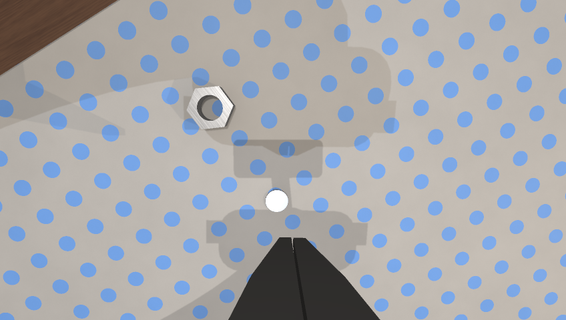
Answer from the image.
end effector lateral offset to the nut @ (198,102) (inches; count right as positive): -2.8
Own-frame vertical TCP shift toward the nut @ (198,102): up
forward gap from the gripper tips along the approach axis to the coin @ (276,201) (inches): 4.2
